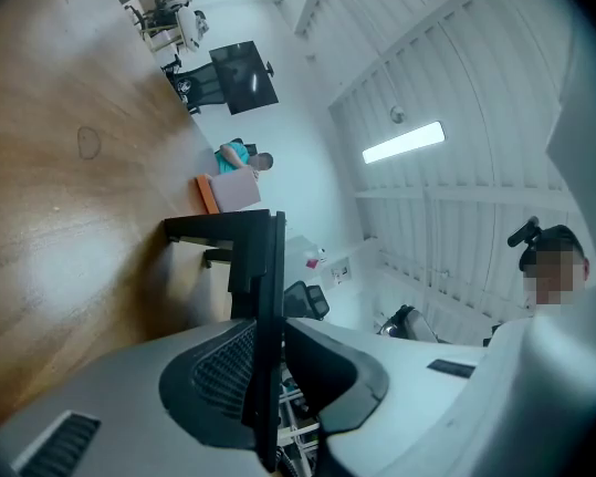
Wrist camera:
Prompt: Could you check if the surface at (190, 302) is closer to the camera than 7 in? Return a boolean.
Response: True

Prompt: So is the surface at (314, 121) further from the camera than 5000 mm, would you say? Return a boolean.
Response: False

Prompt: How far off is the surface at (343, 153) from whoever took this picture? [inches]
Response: 105.8

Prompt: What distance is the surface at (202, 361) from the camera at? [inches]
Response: 2.6

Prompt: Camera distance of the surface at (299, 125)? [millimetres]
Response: 2334

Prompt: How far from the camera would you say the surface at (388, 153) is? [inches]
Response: 65.8

